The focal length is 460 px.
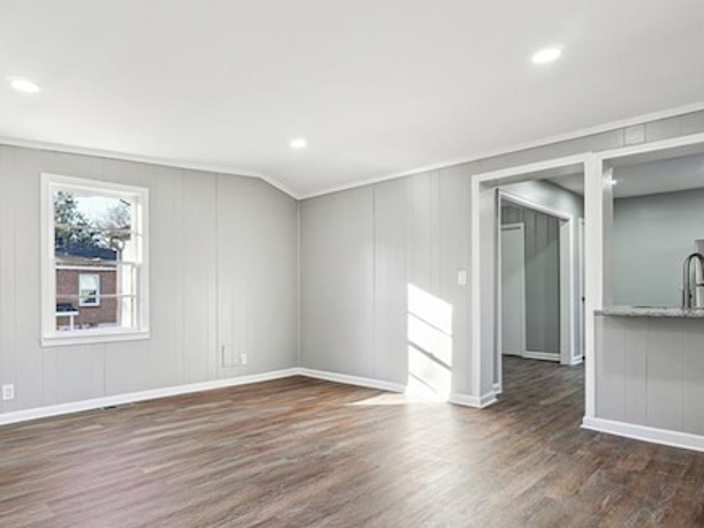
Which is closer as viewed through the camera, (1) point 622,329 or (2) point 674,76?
(2) point 674,76

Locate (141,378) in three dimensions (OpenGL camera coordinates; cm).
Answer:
(-220, -119, -462)

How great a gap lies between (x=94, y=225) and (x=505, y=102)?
153 inches

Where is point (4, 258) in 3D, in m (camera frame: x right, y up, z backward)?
(-3.06, 0.05, -3.83)

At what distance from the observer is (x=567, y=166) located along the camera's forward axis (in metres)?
4.17

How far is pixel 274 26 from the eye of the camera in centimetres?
241

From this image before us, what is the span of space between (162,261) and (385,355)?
8.85 ft

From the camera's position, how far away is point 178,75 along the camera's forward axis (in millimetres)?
2918

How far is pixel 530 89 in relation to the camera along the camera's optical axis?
3268 millimetres

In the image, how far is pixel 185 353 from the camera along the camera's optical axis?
4.97 m

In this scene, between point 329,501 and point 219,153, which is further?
point 219,153

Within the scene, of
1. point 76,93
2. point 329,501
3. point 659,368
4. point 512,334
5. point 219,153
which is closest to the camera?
point 329,501

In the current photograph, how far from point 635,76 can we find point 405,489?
2874mm

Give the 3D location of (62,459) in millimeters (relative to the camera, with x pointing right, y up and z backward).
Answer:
(-1983, -1335, -2951)

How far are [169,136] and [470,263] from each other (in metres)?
3.08

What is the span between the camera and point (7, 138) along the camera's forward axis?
3873mm

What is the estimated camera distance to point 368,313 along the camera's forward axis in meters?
5.54

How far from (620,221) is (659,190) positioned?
2.34 feet

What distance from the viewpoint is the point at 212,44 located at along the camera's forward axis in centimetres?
256

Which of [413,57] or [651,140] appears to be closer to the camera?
[413,57]

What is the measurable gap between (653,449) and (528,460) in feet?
3.38

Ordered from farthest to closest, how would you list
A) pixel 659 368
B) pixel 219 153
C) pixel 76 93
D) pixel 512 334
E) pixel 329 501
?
pixel 512 334
pixel 219 153
pixel 659 368
pixel 76 93
pixel 329 501

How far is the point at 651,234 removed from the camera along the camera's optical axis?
731 centimetres
